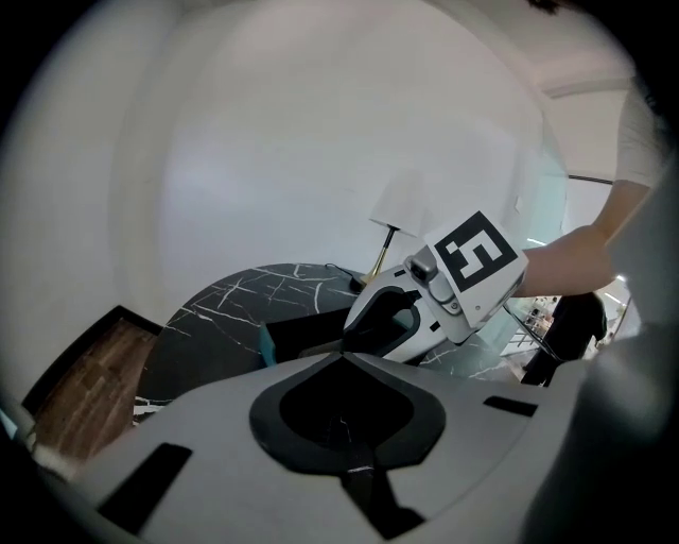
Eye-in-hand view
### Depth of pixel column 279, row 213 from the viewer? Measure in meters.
0.537

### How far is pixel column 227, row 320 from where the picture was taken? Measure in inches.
8.5

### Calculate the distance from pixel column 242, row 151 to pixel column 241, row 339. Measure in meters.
0.612

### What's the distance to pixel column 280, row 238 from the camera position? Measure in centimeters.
56.9

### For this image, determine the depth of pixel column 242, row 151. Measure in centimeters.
43.4

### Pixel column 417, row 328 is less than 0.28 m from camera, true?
yes

